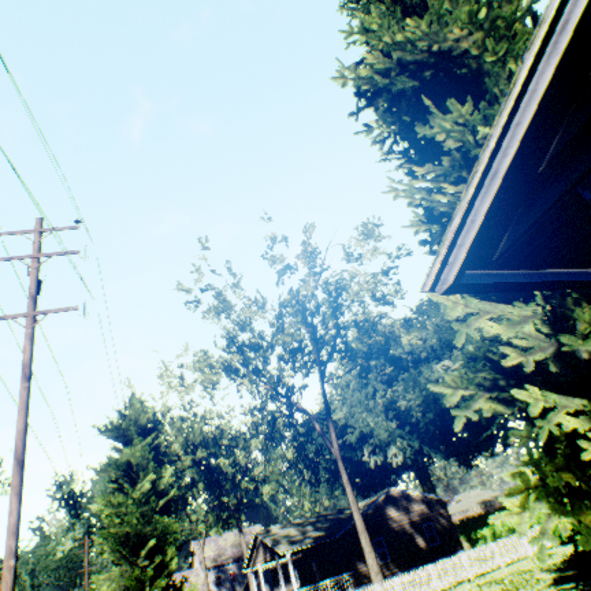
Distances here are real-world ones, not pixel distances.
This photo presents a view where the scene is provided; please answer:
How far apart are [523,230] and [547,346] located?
5.37 m

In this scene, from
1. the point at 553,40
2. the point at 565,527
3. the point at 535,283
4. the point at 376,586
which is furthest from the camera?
the point at 376,586

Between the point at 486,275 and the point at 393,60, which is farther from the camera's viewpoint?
the point at 393,60

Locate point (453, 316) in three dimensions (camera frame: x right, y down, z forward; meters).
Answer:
(2.94, 0.37, 8.29)

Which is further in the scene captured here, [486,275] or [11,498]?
[11,498]

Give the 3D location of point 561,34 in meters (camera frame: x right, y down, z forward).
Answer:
(1.76, -1.73, 2.84)

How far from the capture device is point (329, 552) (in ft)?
125

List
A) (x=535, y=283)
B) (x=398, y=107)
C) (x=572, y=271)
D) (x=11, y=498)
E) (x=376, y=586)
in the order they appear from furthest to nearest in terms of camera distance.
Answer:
(x=376, y=586), (x=398, y=107), (x=11, y=498), (x=572, y=271), (x=535, y=283)

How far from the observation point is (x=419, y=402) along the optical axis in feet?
150

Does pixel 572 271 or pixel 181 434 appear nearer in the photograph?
pixel 572 271

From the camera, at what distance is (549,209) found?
354 centimetres

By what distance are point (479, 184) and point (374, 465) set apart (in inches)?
1900

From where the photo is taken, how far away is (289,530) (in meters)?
37.2

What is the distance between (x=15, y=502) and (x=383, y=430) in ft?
138

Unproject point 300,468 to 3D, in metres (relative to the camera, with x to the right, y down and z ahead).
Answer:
(0.59, 22.54, 59.35)

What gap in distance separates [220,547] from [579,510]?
7274 centimetres

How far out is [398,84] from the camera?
12397mm

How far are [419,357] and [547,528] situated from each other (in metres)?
44.3

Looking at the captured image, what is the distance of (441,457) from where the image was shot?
45.4 m

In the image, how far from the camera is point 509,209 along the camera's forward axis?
3.75 m

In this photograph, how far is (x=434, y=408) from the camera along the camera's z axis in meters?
45.8

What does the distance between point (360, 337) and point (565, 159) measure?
30.2 metres

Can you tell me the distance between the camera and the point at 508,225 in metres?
3.86
